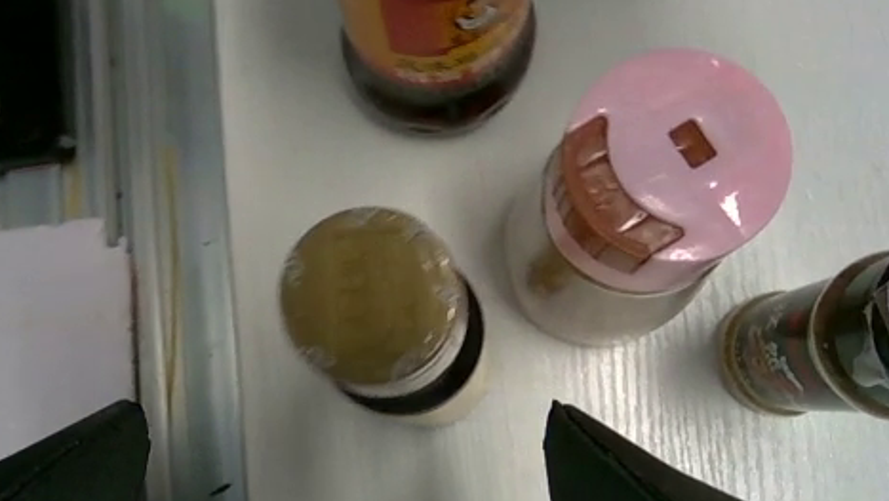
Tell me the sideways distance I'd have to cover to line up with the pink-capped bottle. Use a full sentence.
Seen from the wrist camera, the pink-capped bottle is offset from the fingertips by 6.6 cm to the right.
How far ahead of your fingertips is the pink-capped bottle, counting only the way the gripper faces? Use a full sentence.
In the pointing direction, the distance still to close between the jaws and the pink-capped bottle is 4.3 cm.
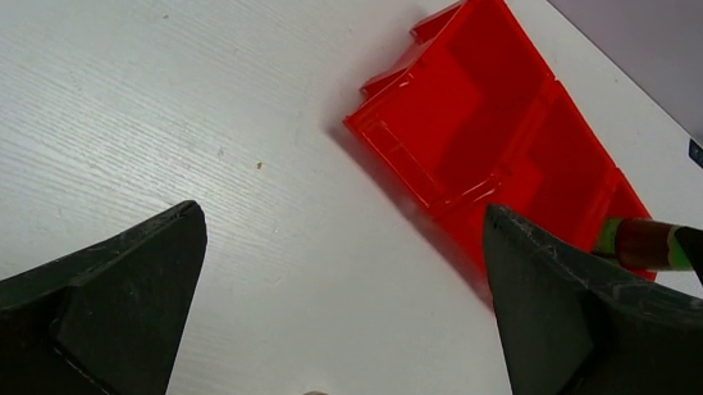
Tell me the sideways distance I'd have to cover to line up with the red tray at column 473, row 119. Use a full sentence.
Seen from the wrist camera, the red tray is offset from the fingertips by 11.8 cm to the right.
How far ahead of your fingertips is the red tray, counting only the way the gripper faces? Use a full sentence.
In the pointing direction, the distance still to close between the jaws and the red tray is 27.0 cm.
